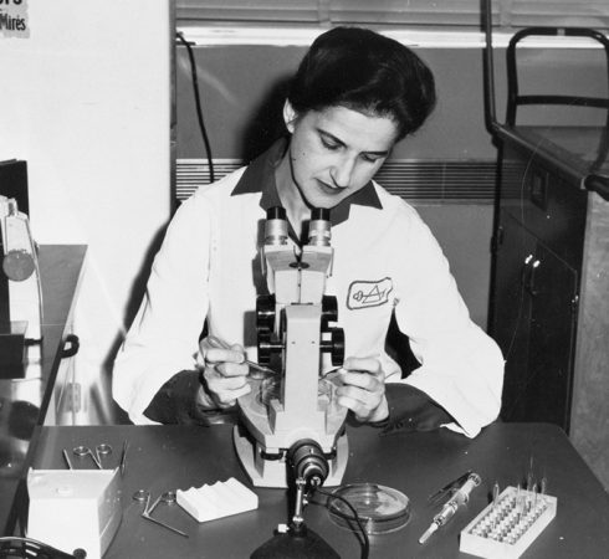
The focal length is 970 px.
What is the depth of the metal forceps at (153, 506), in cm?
129.8
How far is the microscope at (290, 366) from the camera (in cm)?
129.0
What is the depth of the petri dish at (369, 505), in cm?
128.4
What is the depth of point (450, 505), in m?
1.290
